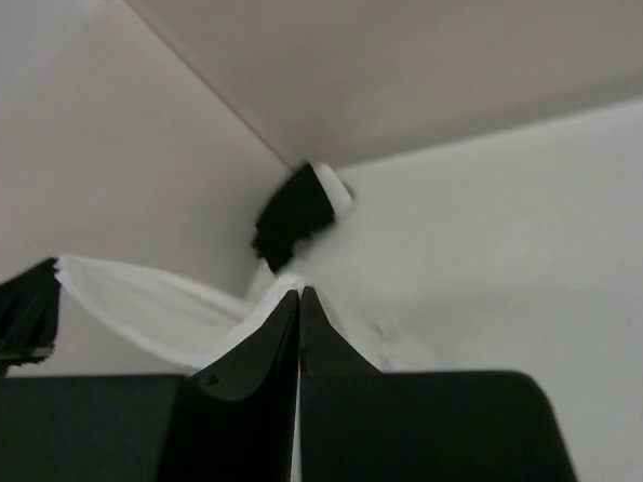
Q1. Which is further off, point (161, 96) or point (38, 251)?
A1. point (161, 96)

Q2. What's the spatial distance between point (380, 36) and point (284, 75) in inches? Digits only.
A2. 9.2

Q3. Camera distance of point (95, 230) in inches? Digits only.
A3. 31.0

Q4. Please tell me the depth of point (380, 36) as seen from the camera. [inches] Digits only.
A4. 27.5

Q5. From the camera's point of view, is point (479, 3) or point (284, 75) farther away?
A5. point (284, 75)

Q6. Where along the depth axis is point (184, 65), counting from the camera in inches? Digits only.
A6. 37.0

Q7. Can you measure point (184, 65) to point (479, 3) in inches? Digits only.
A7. 24.9

